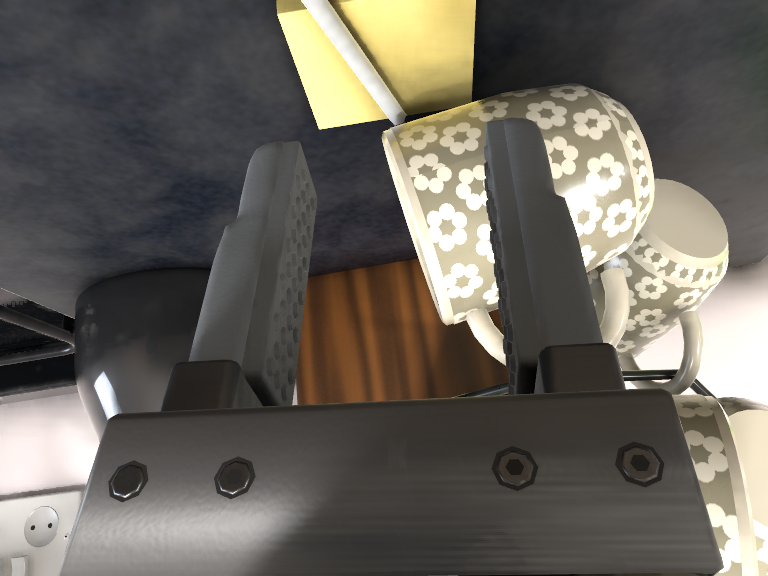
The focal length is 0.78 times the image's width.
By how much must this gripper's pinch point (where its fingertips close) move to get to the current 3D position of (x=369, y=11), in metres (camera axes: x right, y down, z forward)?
(-0.008, -0.074, 0.092)

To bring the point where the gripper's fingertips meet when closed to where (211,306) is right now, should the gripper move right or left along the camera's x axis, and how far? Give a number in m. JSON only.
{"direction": "left", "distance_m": 0.031}

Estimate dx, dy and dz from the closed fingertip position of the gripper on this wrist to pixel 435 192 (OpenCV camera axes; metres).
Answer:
(0.016, -0.007, 0.087)

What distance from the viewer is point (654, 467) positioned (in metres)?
0.06

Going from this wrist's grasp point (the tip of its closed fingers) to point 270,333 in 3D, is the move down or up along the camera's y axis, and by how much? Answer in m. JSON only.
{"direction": "down", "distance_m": 0.034}

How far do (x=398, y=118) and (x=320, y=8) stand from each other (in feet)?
0.24

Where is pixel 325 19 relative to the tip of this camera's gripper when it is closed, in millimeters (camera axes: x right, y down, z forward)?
(-23, -67, 84)

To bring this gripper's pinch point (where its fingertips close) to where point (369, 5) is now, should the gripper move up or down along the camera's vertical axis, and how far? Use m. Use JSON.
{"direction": "up", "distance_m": 0.075}

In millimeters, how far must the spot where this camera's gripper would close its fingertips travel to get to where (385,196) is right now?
240

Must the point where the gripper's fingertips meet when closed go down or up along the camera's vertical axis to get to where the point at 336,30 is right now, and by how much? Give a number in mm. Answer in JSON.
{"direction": "up", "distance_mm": 66}

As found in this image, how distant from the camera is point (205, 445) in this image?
7.2 cm

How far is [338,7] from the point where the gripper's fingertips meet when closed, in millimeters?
117

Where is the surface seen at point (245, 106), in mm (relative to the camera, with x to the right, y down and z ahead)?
(-63, -82, 273)

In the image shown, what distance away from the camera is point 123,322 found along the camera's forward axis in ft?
1.35

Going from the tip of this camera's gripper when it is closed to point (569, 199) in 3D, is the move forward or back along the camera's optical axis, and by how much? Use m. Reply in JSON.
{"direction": "forward", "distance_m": 0.088}

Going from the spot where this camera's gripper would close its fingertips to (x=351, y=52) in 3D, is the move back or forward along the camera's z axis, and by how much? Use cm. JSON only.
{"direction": "forward", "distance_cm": 10.0}

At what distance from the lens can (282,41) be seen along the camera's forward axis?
0.24m

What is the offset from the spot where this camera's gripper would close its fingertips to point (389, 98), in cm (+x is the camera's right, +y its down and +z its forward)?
(0.0, -5.4, 13.0)
